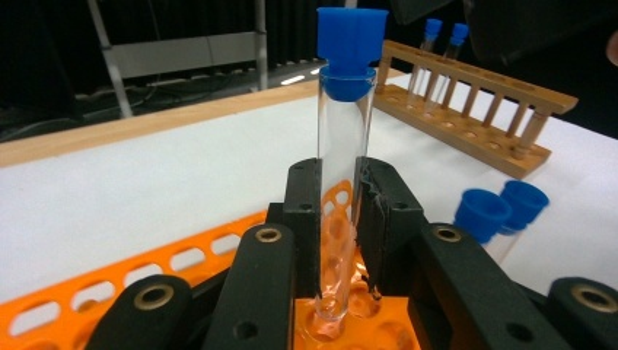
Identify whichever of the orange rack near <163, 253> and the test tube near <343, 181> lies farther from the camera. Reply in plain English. The orange rack, it's more distant.
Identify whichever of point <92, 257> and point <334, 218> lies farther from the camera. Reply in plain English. Point <92, 257>, it's more distant.
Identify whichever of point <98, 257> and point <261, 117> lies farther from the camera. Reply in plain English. Point <261, 117>, it's more distant.
